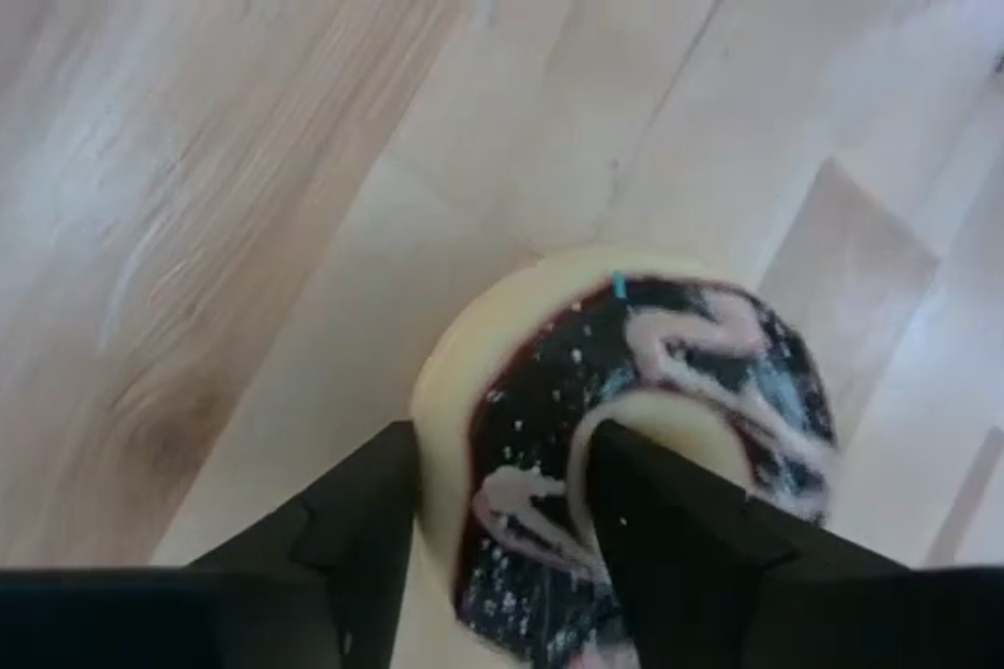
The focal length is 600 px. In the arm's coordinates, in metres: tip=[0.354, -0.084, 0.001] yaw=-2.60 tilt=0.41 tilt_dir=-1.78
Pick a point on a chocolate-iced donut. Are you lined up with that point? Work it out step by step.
Chocolate-iced donut: pixel (538, 413)
Where the gripper would land: (507, 445)
Gap right in the image ≈ -0.002 m
Gap up in the image ≈ 0.008 m
Image right, in the arm's axes = (cos(yaw), sin(yaw)) = (cos(-2.60), sin(-2.60)) = (-0.857, -0.516)
Image up, in the arm's axes = (-sin(yaw), cos(yaw)) = (0.516, -0.857)
Move = gap right × image right + gap up × image up = -0.002 × (-0.857, -0.516) + 0.008 × (0.516, -0.857) = (0.006, -0.006) m
Target = tip + move = (0.354, -0.084) + (0.006, -0.006) = (0.360, -0.090) m
Distance to move = √(0.006² + (-0.006)²) = 0.008 m
Lined up (within 0.02 m)? 0.008 < 0.02, so yes
